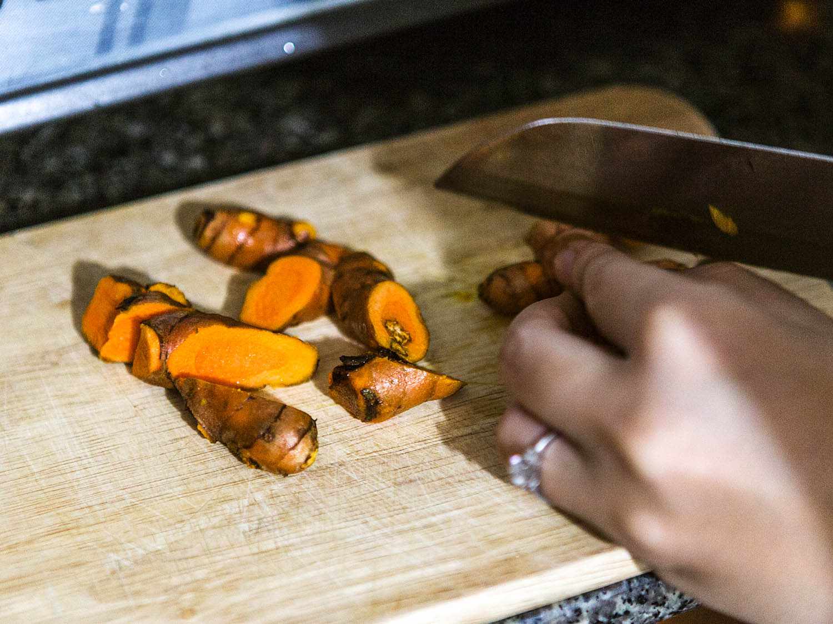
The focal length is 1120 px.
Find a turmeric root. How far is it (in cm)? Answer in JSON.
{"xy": [221, 352], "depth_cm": 34.8}
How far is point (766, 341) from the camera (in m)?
0.301
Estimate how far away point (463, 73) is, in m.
0.520
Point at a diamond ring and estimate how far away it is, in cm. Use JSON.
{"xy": [529, 464], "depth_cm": 31.4}
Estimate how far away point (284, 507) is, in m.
0.329
